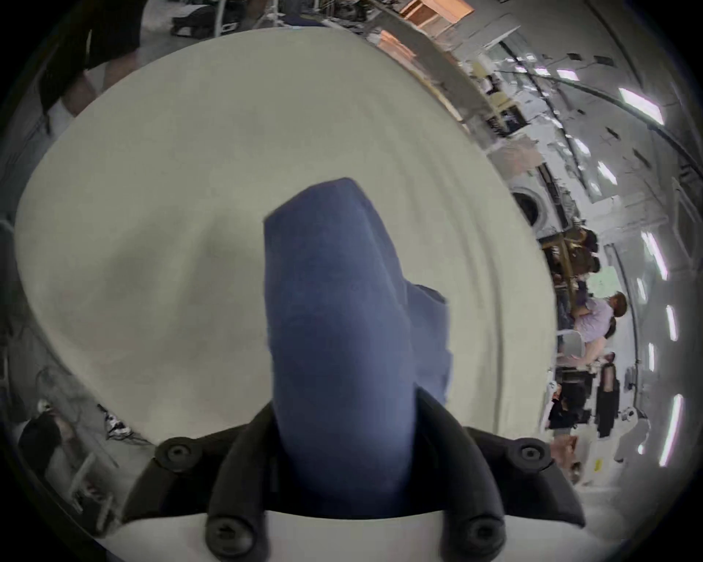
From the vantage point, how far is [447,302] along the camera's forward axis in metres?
0.263

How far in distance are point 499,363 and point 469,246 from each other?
0.811 ft

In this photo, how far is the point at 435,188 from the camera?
11.82 inches

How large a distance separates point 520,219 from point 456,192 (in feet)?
2.390

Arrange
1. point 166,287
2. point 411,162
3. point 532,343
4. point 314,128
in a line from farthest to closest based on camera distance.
point 532,343, point 411,162, point 314,128, point 166,287

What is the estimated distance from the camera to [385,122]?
275 millimetres

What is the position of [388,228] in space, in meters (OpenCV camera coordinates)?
(0.041, -0.059, 0.226)

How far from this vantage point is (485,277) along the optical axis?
0.335 metres

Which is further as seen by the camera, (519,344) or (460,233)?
(519,344)

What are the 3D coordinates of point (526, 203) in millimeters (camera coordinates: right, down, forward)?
(1205, -543, 1043)

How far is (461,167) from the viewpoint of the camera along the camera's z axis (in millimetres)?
409

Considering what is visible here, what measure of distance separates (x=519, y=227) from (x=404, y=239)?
76.8cm

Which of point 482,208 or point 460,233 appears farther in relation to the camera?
point 482,208

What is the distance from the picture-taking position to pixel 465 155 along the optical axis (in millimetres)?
471

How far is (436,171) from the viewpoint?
32.0 centimetres

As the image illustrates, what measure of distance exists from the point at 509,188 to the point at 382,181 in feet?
4.458

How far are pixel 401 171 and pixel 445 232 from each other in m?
0.111

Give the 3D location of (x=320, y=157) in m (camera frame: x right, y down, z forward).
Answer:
(-0.035, -0.140, 0.206)

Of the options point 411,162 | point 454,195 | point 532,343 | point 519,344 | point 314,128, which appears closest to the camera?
point 314,128

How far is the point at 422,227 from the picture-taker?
259 millimetres

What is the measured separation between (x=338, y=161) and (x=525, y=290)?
0.653 meters

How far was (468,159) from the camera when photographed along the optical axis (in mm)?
473

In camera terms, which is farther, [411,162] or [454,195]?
[454,195]
